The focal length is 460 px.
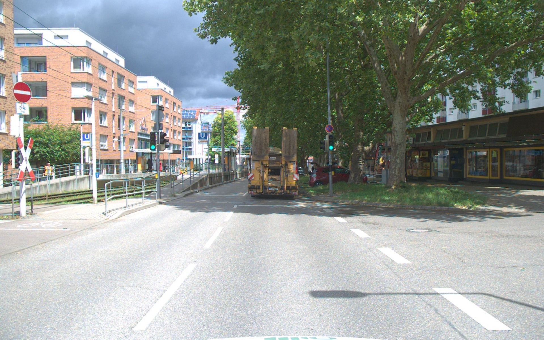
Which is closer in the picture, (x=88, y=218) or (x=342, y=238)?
(x=342, y=238)

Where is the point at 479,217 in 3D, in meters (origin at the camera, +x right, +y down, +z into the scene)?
(6.21, 1.47, 13.97)

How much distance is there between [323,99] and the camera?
33.3m

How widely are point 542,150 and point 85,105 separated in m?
46.2

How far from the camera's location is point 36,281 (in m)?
6.16

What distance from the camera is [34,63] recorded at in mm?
54227

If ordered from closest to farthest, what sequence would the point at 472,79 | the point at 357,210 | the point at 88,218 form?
the point at 88,218
the point at 357,210
the point at 472,79

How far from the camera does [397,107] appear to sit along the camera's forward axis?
21414 millimetres

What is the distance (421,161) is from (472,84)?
44.4ft

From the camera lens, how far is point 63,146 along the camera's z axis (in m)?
42.7

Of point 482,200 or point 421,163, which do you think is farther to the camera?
point 421,163

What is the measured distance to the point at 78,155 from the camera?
45.7 metres

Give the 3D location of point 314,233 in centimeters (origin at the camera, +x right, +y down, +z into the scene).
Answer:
(91, 151, 1099)

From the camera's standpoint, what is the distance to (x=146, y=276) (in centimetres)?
643

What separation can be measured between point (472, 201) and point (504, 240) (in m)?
8.55

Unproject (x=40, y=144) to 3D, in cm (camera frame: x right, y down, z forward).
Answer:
(-2070, -191, 4022)

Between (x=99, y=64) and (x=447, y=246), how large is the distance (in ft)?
179

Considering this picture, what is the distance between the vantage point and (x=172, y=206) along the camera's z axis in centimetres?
1793

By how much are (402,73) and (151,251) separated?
1603 cm

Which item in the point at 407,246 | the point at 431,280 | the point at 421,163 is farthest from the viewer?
the point at 421,163

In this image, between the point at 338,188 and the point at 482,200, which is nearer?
the point at 482,200

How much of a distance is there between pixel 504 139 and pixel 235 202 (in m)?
15.4

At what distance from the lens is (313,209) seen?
17266 millimetres
